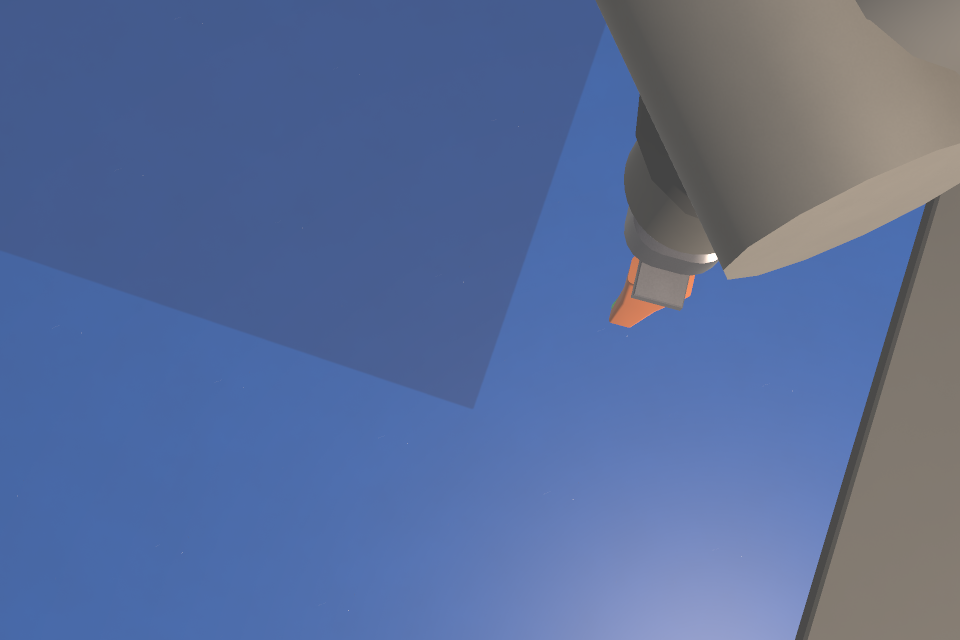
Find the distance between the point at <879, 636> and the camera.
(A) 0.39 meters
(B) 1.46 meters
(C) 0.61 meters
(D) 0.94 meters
D
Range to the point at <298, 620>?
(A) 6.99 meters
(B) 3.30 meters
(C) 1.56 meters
C
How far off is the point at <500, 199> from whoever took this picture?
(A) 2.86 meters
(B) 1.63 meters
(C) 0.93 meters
B
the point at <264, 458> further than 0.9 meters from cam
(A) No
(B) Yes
B
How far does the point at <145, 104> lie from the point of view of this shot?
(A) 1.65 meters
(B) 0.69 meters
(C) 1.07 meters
A
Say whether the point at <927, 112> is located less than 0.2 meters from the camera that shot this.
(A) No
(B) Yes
A
